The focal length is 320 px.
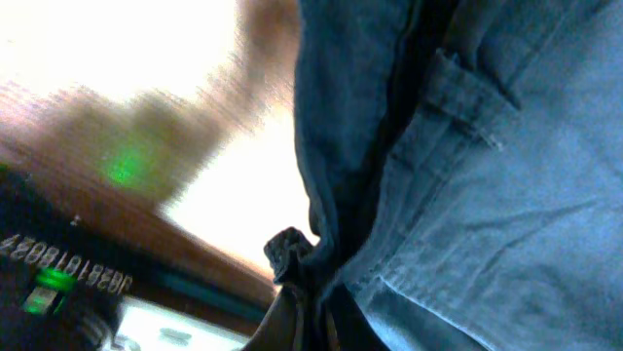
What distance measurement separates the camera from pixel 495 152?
13.9cm

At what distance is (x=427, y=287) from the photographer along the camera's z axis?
0.181 meters

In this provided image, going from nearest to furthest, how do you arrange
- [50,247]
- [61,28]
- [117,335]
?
1. [61,28]
2. [50,247]
3. [117,335]

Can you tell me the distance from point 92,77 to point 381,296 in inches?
6.54

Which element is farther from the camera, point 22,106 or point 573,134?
point 573,134

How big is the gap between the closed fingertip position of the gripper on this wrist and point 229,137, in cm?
6.5

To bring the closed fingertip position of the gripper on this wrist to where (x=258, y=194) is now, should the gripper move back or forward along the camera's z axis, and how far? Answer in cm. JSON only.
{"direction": "forward", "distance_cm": 4.7}

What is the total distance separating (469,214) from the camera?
0.512 feet

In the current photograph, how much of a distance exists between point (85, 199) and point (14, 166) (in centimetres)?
2.6

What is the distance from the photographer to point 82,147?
0.118 m

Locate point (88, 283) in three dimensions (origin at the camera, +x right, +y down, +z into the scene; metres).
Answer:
(-0.089, 0.042, 0.124)

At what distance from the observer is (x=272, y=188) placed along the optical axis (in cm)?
14.1

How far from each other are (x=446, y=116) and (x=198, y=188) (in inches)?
4.28

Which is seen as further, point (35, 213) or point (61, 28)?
point (35, 213)

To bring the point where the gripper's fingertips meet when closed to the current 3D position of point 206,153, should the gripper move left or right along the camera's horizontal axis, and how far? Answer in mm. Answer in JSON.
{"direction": "left", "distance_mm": 42}

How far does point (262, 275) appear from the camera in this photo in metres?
0.174

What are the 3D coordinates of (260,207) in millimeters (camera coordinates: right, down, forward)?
(-25, 14, 147)

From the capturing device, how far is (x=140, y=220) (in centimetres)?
14.1

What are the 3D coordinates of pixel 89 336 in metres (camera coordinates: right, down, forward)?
(-0.099, 0.071, 0.137)

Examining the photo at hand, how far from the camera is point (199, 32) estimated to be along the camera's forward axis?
0.101 meters

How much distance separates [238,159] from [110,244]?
0.074 meters

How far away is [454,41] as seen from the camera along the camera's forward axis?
0.115m

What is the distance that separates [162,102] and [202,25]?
3.1 centimetres

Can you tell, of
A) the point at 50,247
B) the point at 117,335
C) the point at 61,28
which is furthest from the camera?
the point at 117,335

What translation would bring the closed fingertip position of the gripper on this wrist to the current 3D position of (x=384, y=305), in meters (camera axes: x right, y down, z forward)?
(0.041, 0.039, 0.083)

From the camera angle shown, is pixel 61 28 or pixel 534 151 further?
pixel 534 151

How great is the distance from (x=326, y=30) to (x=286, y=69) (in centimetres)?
1.9
